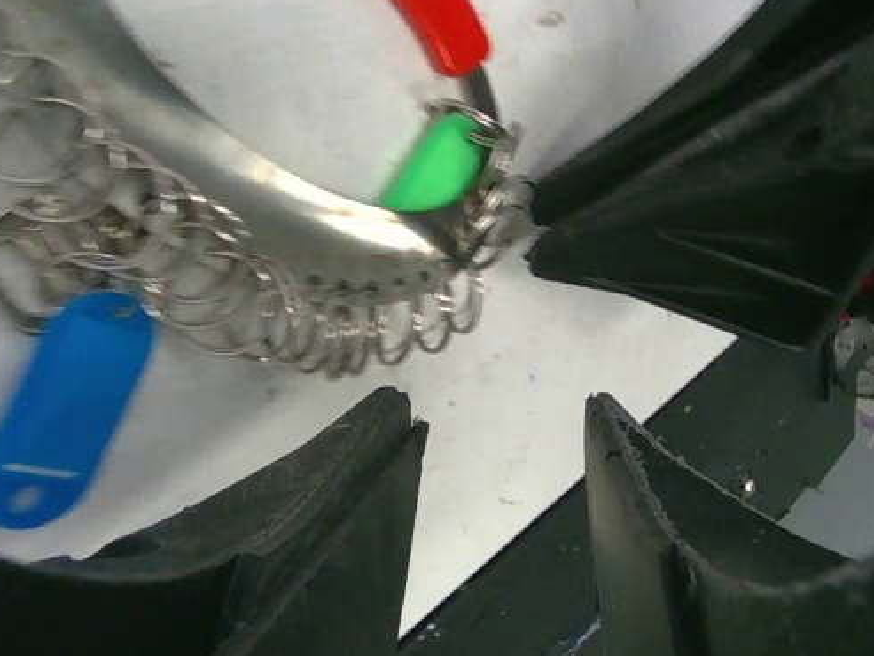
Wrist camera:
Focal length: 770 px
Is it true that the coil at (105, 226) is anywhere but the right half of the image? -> yes
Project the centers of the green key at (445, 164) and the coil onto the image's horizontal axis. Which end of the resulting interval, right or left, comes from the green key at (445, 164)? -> right
